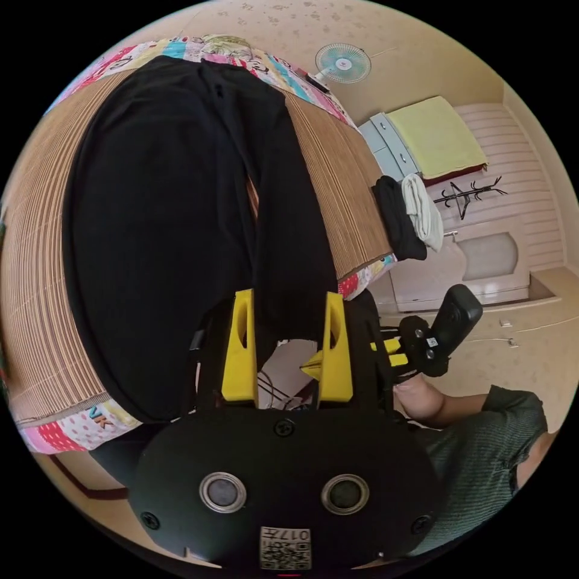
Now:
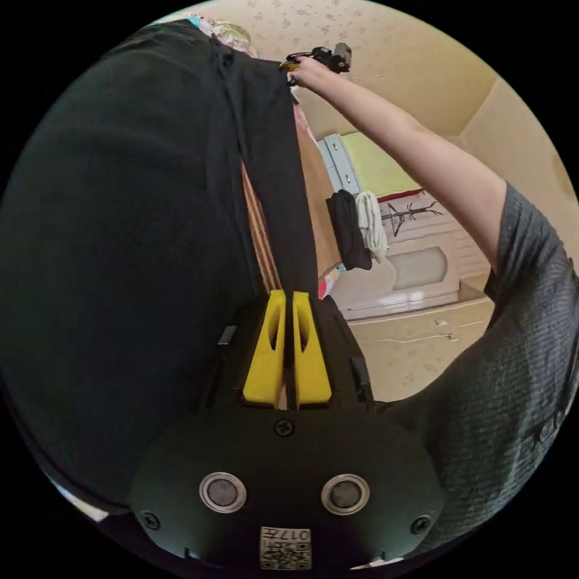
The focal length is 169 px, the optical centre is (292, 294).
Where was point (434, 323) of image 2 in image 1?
[498, 324]
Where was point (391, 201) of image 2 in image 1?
[453, 179]
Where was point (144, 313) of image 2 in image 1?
[180, 312]
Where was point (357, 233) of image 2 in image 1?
[406, 221]
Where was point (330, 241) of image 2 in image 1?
[375, 232]
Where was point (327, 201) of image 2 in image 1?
[372, 188]
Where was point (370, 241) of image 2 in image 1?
[419, 229]
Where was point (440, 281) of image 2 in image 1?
[511, 273]
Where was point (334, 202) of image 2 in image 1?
[378, 189]
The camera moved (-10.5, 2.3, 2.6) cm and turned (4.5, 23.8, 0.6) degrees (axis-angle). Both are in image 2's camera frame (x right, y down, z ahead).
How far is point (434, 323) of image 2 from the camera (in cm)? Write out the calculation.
In image 1: (498, 324)
Lens distortion: too large to triangulate
Estimated depth: about 122.2 cm
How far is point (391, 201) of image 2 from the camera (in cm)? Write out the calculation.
In image 1: (453, 179)
Lens distortion: too large to triangulate
Estimated depth: about 193.3 cm
